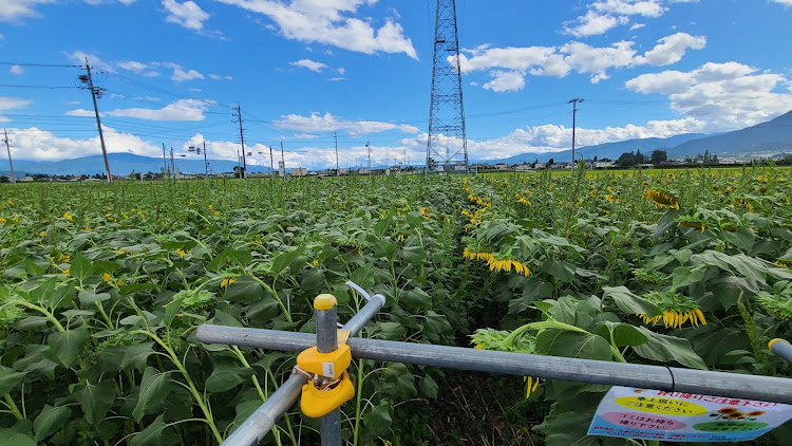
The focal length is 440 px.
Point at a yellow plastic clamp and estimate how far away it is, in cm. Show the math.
Pixel: (325, 361)
Edges: (297, 363), (351, 359)
Apparent size = √((351 − 297)² + (363 − 359)²) = 54 px
Real size ≈ 12.1 cm
Depth = focal length × real size / apparent size = 440 × 12.1 / 54 = 98.6 cm
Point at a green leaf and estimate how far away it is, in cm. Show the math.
Pixel: (572, 345)
Edges: (536, 339), (610, 350)
Apparent size = √((610 − 536)² + (350 − 339)²) = 75 px
Real size ≈ 19.2 cm
Depth = focal length × real size / apparent size = 440 × 19.2 / 75 = 112.6 cm
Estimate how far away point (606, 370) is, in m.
0.883
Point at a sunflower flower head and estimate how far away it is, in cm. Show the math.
Pixel: (674, 310)
Edges: (643, 296), (705, 319)
Apparent size = √((705 − 643)² + (319 − 296)²) = 66 px
Real size ≈ 21.8 cm
Depth = focal length × real size / apparent size = 440 × 21.8 / 66 = 145.3 cm
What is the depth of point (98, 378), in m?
1.711
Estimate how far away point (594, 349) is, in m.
1.101
